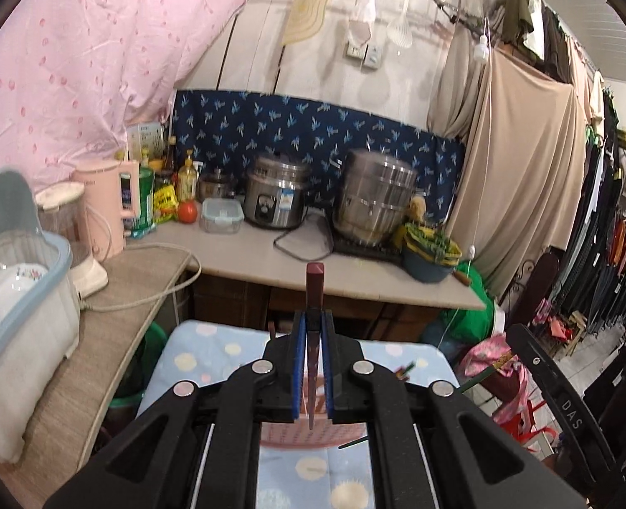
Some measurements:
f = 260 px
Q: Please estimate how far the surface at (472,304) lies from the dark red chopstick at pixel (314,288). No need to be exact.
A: 94 cm
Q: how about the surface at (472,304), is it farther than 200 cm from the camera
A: no
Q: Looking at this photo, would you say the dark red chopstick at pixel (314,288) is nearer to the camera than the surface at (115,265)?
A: yes
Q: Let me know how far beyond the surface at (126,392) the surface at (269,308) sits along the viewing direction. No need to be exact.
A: 42 cm
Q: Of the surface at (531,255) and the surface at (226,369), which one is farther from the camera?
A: the surface at (531,255)
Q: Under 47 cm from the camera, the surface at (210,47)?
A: no
